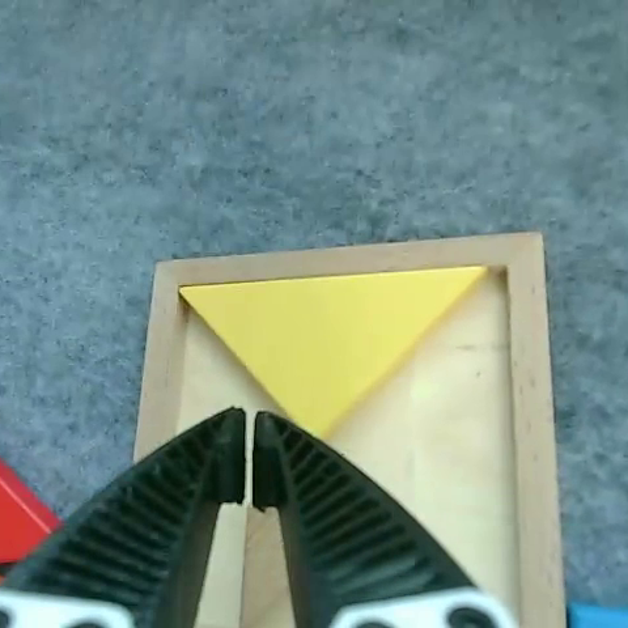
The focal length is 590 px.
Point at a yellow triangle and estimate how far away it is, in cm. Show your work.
Location: (334, 329)
Edges: (333, 276), (342, 416)
Size in the image = √((342 - 333)² + (416 - 276)²) = 140 px
Real size ≈ 4.1 cm
Distance from the camera = focal length · real size / size in the image = 590 · 4.1 / 140 = 17.3 cm
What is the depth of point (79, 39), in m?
0.254
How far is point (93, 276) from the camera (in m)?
0.218
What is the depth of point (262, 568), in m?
0.168
